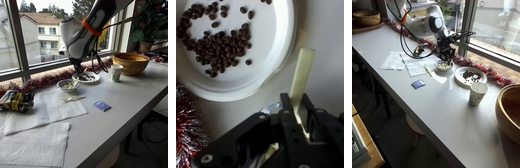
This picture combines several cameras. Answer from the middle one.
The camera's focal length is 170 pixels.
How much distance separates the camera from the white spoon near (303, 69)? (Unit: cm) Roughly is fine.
Approximately 14 cm.
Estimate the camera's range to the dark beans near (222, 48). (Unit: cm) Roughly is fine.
I'd say 27 cm.
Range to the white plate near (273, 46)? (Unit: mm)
The white plate near (273, 46) sits about 247 mm away.
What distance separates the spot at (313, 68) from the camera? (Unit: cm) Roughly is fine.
About 24 cm from the camera.
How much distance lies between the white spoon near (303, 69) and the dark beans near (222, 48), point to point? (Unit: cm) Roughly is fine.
They're about 16 cm apart.
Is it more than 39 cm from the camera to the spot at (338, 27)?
No
